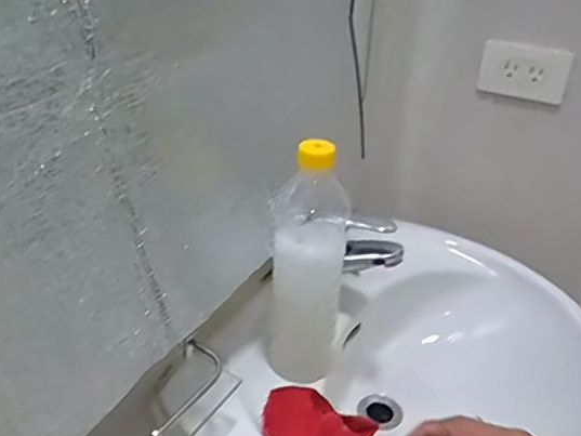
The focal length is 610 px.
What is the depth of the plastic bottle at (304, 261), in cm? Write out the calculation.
Edges: (315, 139), (304, 384)
Physical size ~ 25.4 cm
Size in pixels = sqrt((315 - 304)**2 + (384 - 139)**2) = 245 px
Distance from the camera = focal length * physical size / size in pixels = 610 * 25.4 / 245 = 63.2 cm
